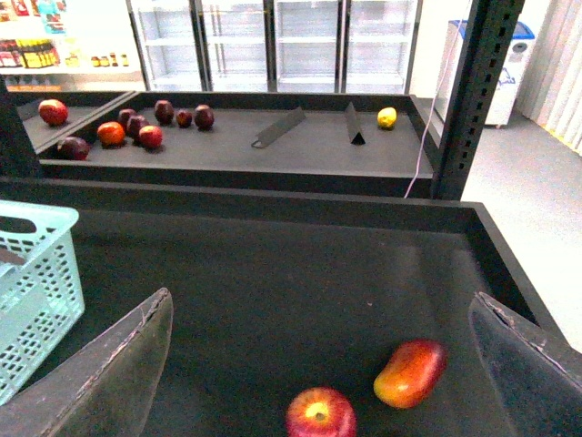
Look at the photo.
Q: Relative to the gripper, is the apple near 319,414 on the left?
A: No.
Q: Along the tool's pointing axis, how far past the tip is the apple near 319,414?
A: It's 16.7 centimetres.
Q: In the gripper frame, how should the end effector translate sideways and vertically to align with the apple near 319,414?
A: You'd move 2.4 centimetres right and 32.1 centimetres down.
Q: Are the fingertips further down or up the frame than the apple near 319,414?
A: In the frame, the fingertips appear further up.
